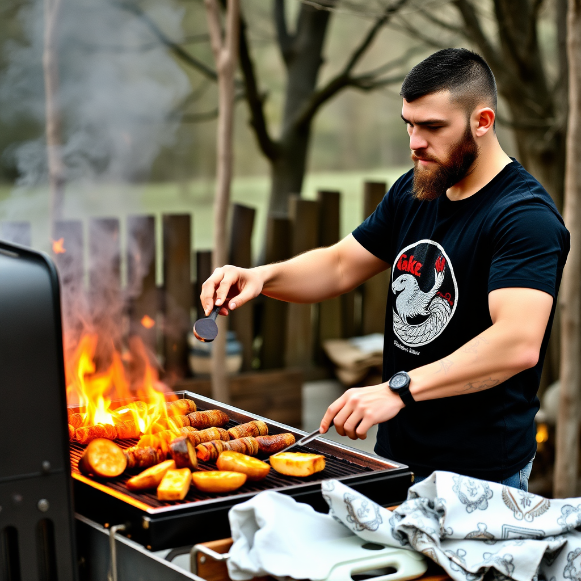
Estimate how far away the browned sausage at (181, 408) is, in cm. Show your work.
Edges: (167, 410), (195, 404)
Real span ≈ 8.7 cm
Span in pixels = √((195 − 167)² + (410 − 404)²) = 29 px
Focal length ≈ 750 px
Distance = focal length × real span ÷ span in pixels = 750 × 8.7 ÷ 29 = 225.0 cm
